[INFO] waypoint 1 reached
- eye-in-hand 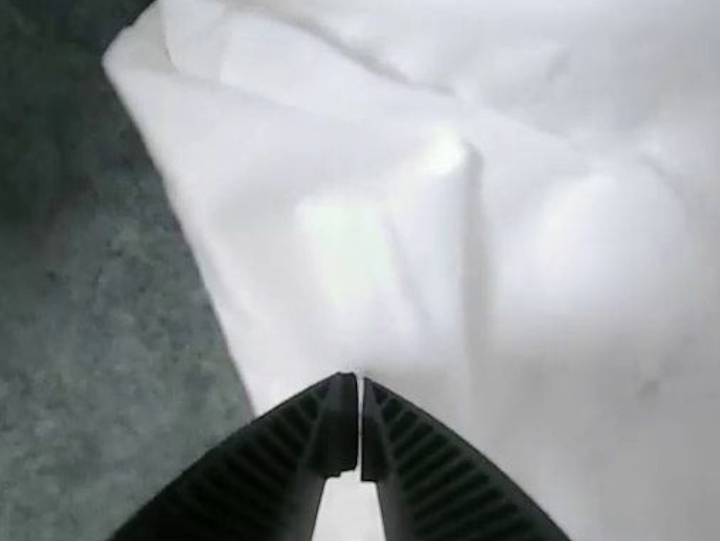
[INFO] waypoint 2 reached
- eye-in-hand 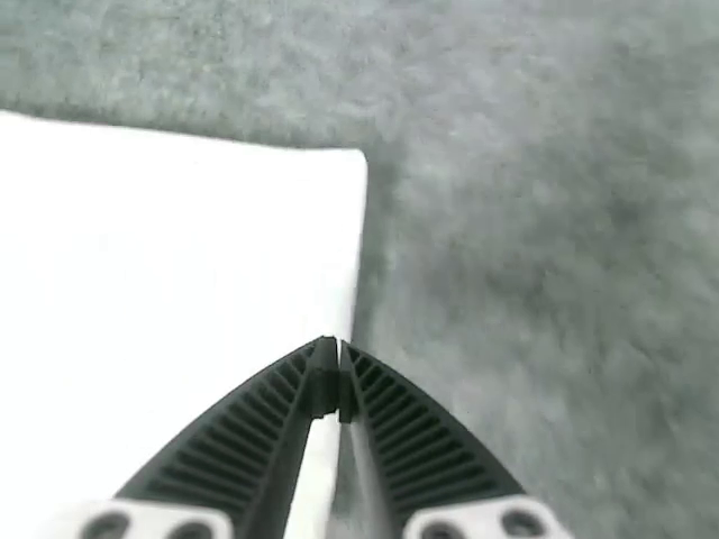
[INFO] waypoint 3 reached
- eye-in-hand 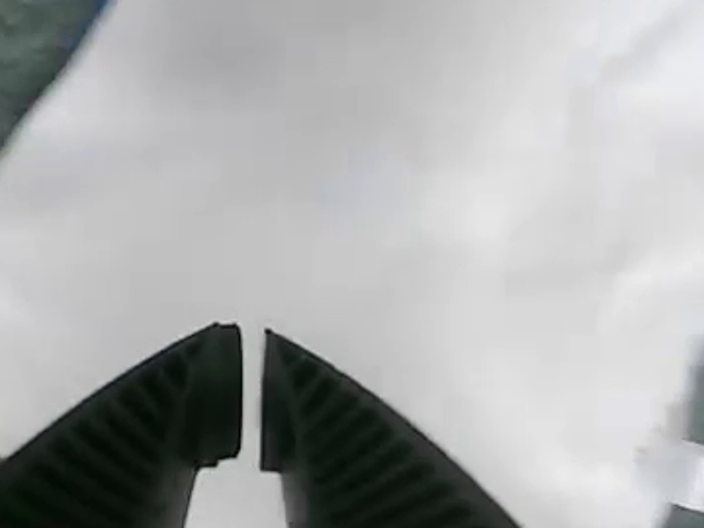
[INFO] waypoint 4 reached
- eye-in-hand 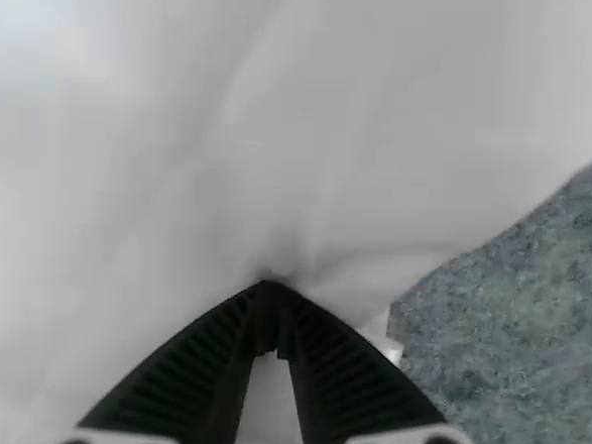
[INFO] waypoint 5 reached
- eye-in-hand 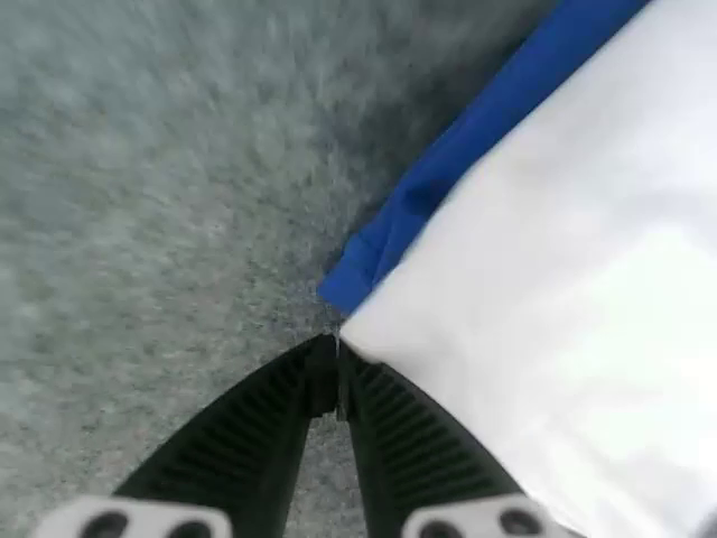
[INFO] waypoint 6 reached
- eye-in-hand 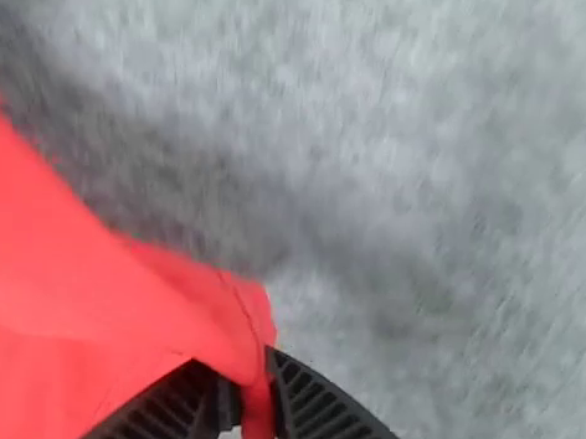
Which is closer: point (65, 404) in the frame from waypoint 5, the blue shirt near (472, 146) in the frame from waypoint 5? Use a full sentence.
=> Between point (65, 404) in the frame from waypoint 5 and the blue shirt near (472, 146) in the frame from waypoint 5, the one closer to the camera is the blue shirt near (472, 146) in the frame from waypoint 5.
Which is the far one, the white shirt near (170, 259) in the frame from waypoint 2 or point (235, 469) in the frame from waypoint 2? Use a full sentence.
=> Measured from the camera, the farther of the white shirt near (170, 259) in the frame from waypoint 2 and point (235, 469) in the frame from waypoint 2 is the white shirt near (170, 259) in the frame from waypoint 2.
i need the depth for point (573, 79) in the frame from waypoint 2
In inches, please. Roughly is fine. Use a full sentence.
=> Point (573, 79) in the frame from waypoint 2 has a depth from the camera of 7 in.
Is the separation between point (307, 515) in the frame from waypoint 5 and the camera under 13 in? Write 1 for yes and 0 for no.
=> 1
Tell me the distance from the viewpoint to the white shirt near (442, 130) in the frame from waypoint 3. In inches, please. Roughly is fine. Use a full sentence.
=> Relative to the camera, the white shirt near (442, 130) in the frame from waypoint 3 sits at a depth of 8 in.
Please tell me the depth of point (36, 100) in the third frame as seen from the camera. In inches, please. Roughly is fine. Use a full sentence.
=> The distance from the camera to point (36, 100) in the third frame comes out to 8 in.
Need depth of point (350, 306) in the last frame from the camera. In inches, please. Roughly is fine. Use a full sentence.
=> The camera is separated from point (350, 306) in the last frame by 9 in.
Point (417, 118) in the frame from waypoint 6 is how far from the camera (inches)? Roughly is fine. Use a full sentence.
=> The distance from the camera to point (417, 118) in the frame from waypoint 6 comes out to 9 in.
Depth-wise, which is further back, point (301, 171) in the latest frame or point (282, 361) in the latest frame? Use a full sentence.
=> Ranking point (301, 171) in the latest frame and point (282, 361) in the latest frame by depth, the farther comes out as point (301, 171) in the latest frame.
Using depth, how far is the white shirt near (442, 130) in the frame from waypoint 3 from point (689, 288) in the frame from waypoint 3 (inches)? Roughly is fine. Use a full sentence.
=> The Euclidean distance from the white shirt near (442, 130) in the frame from waypoint 3 to point (689, 288) in the frame from waypoint 3 measures 3 in.
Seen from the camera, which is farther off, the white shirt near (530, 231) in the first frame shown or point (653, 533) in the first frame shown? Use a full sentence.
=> Of the pair the white shirt near (530, 231) in the first frame shown and point (653, 533) in the first frame shown, the one farther out is point (653, 533) in the first frame shown.
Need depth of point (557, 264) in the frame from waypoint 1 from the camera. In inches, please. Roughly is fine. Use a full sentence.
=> Relative to the camera, point (557, 264) in the frame from waypoint 1 sits at a depth of 5 in.
